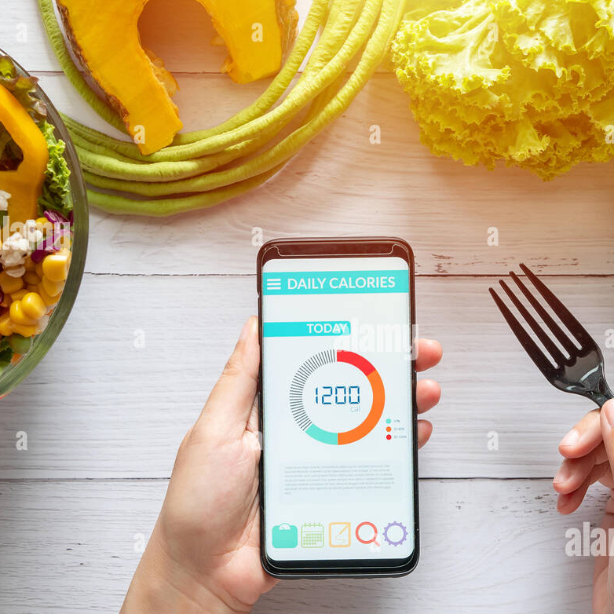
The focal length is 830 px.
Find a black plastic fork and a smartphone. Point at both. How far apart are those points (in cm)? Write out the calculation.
Black plastic fork: pixel (593, 386), depth: about 36.7 cm
Smartphone: pixel (336, 407), depth: about 34.3 cm
Difference across the image: about 11.3 cm
Depth difference = 36.7 - 34.3 = 2.4 cm
Total distance = sqrt(difference across the image^2 + depth difference^2) = sqrt(11.3^2 + 2.4^2) = 11.6 cm
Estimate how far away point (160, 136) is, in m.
0.370
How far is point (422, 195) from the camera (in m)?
0.392
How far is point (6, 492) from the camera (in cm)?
39.0
